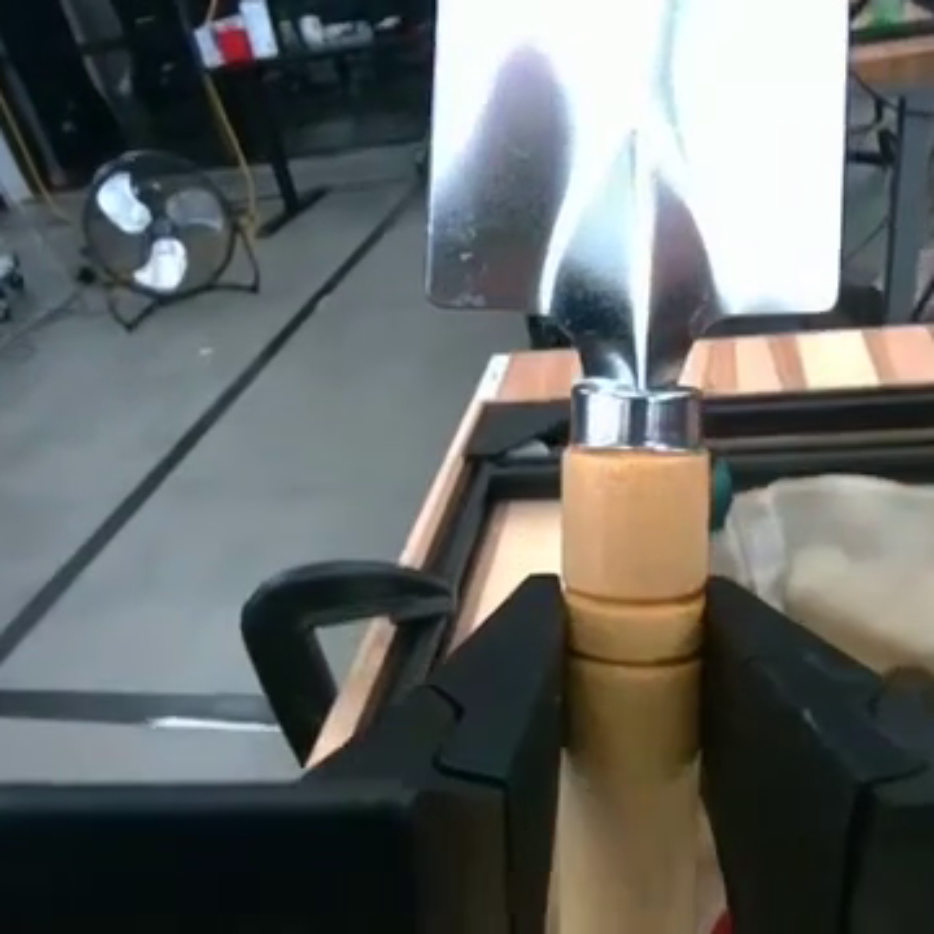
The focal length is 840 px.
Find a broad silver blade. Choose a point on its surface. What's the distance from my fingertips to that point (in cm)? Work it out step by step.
Where the fingertips would meet: at (633, 622), depth ≈ 11.0 cm
Broad silver blade: at (639, 141), depth ≈ 9.4 cm
Ahead = object depth - fingertip depth = 9.4 - 11.0 = -1.6 cm
Right of the fingertips ≈ -0.1 cm
Down from the fingertips ≈ -5.7 cm
Distance = sqrt(ahead^2 + right^2 + down^2) = sqrt((-1.6)^2 + (-0.1)^2 + (-5.7)^2) = 5.9 cm
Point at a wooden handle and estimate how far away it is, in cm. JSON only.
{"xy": [634, 491], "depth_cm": 9.6}
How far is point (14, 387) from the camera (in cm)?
299.9
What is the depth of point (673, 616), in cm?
9.7
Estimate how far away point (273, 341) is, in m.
3.003
